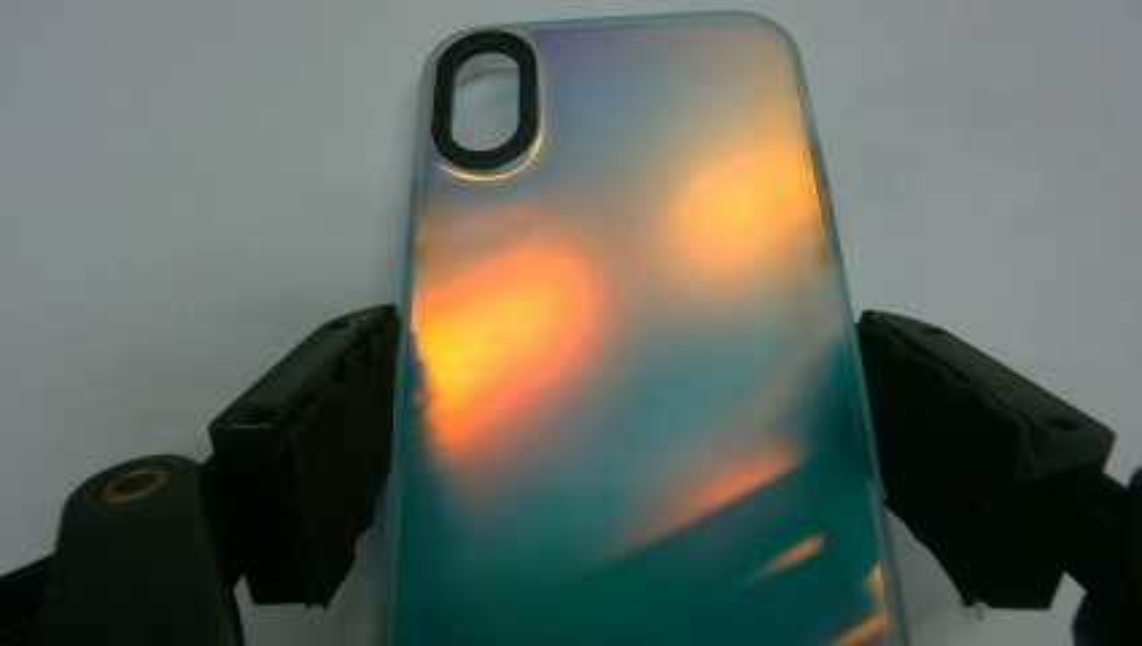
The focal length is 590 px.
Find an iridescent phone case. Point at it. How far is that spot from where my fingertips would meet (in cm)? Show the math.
Where the fingertips would meet: at (624, 357), depth ~ 11.2 cm
Iridescent phone case: at (634, 351), depth ~ 8.4 cm
Ahead = object depth - fingertip depth = 8.4 - 11.2 = -2.8 cm
Right of the fingertips ~ -0.1 cm
Down from the fingertips ~ -0.3 cm
Straight-line distance = sqrt(ahead**2 + right**2 + down**2) = sqrt((-2.8)**2 + (-0.1)**2 + (-0.3)**2) = 2.8 cm
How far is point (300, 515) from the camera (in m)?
0.07
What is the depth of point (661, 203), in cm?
8.9
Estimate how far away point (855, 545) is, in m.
0.08
